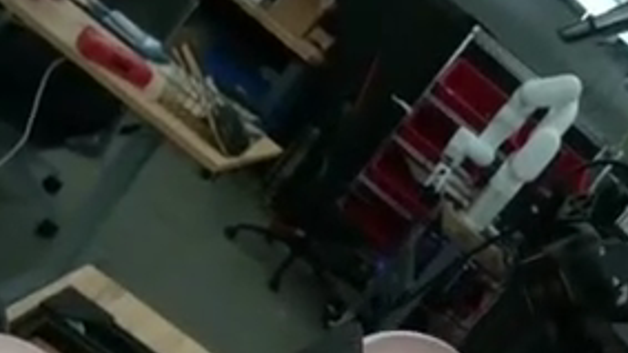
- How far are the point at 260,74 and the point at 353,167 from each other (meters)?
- It's about 0.867 meters.
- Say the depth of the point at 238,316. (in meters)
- I'd estimate 3.148 meters.
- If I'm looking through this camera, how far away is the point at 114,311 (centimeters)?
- I'd estimate 84.2 centimeters.
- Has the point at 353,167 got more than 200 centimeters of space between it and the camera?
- Yes
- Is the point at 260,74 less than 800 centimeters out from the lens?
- Yes
